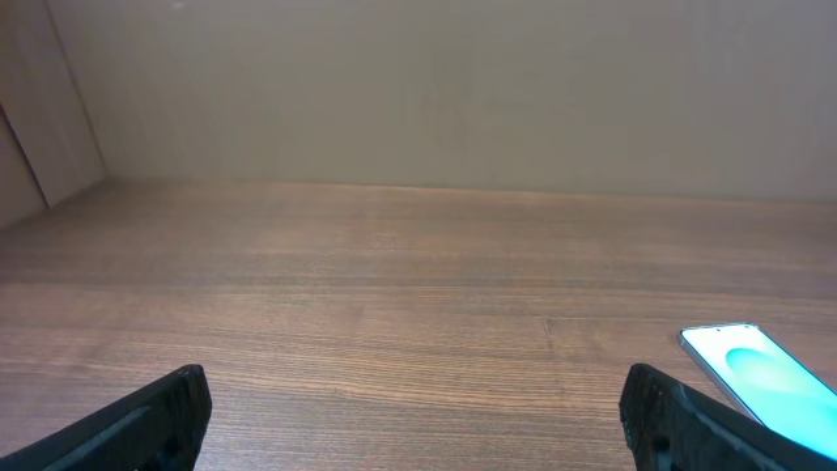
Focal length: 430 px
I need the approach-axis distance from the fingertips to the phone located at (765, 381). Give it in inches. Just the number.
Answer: 6.3
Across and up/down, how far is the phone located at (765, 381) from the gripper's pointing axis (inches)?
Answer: 10.0 to the right / 6.2 down
